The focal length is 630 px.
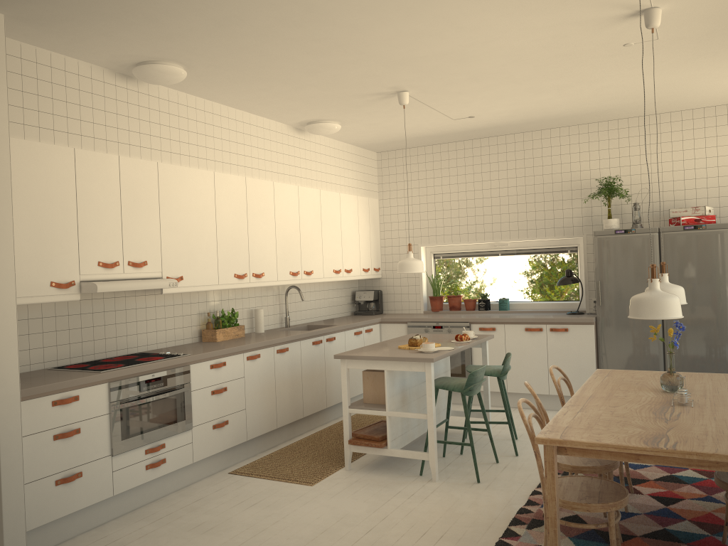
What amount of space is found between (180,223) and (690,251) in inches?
173

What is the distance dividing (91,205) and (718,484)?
388 cm

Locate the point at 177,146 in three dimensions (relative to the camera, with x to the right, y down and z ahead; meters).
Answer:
(-1.41, -0.92, 4.75)

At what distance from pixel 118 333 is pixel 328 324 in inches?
92.9

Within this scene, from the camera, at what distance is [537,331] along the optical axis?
6271 mm

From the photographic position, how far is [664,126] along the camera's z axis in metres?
6.20

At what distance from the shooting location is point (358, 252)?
23.6 ft

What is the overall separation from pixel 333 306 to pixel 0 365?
14.3 feet

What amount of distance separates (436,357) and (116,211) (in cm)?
237

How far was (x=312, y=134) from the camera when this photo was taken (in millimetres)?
6430

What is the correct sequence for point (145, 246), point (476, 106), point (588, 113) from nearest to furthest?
point (145, 246) → point (476, 106) → point (588, 113)

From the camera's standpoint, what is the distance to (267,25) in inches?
141

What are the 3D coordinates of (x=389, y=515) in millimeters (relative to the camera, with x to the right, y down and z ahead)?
(157, 1491, 3810)

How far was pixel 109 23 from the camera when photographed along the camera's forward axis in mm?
3469

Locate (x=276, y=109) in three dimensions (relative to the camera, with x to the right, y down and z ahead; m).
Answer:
(-0.75, -1.37, 5.46)

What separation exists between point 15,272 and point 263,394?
2.36 meters

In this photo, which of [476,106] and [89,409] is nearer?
[89,409]

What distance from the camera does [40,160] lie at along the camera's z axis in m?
3.75

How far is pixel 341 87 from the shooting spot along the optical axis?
4.86 meters

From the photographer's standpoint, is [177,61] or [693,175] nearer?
[177,61]

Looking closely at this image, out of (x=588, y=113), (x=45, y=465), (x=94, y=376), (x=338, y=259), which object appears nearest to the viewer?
(x=45, y=465)

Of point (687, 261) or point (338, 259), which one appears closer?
point (687, 261)

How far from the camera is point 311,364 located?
5.84m
